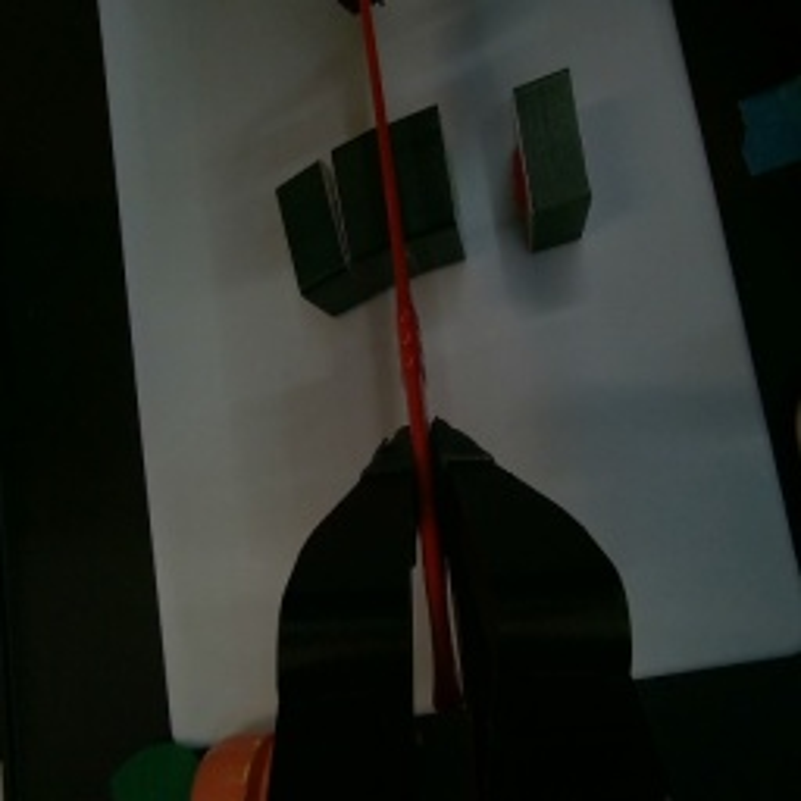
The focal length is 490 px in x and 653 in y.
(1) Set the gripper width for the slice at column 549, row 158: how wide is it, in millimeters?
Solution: 20
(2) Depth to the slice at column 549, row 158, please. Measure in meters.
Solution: 0.171
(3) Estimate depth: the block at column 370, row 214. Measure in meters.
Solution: 0.180
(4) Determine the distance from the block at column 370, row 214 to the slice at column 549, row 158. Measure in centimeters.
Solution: 6.5
